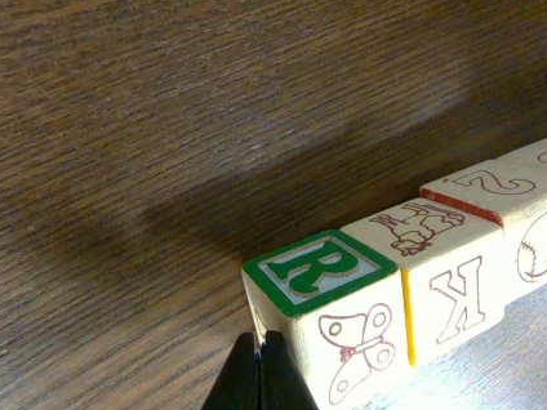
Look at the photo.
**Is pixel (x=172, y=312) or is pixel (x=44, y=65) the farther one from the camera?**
pixel (x=172, y=312)

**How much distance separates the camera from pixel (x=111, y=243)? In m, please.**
0.095 m

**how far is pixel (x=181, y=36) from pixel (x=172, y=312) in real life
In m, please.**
0.066 m

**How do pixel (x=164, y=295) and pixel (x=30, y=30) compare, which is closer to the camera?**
pixel (x=30, y=30)

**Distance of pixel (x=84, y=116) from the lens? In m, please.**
0.086 m

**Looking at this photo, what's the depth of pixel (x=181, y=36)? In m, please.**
0.091 m

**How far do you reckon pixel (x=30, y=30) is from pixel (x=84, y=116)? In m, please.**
0.018 m

